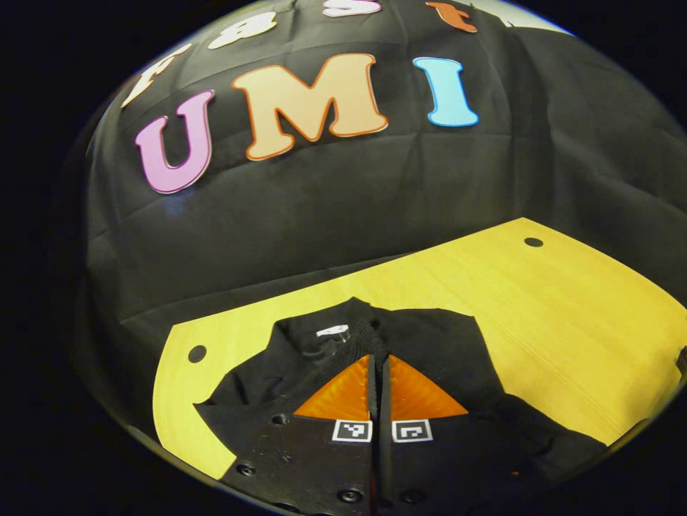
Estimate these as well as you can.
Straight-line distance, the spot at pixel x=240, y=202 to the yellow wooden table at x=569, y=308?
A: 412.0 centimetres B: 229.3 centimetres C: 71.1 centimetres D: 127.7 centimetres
C
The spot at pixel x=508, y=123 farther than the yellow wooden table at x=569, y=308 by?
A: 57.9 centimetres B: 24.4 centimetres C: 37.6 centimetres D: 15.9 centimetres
D
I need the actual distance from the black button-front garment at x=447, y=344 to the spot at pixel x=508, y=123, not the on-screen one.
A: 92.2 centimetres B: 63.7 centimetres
B
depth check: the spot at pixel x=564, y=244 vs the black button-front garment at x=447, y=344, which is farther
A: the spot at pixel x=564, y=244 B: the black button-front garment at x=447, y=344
A
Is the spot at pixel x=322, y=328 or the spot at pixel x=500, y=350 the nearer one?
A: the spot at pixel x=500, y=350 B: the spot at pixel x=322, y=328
A
